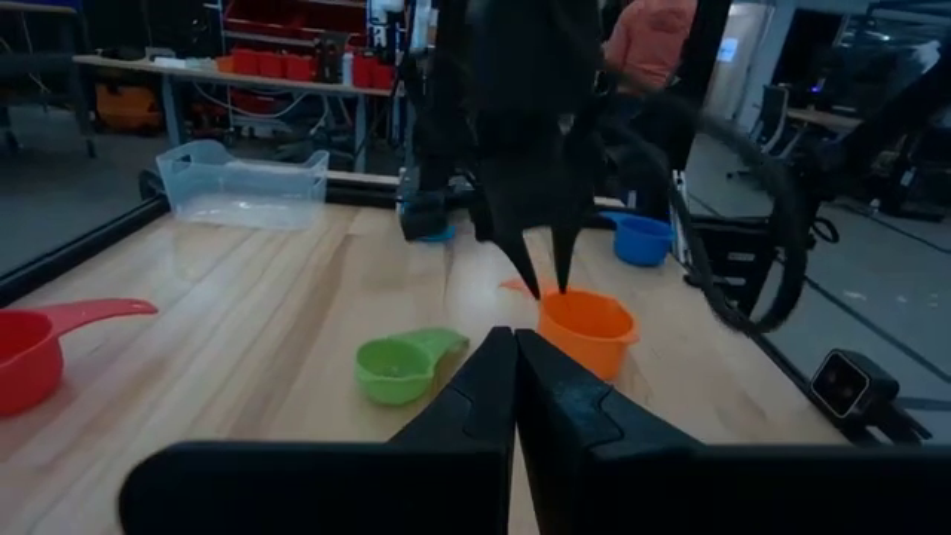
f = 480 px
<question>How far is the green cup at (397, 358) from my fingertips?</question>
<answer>The green cup at (397, 358) is 29.0 centimeters away.</answer>
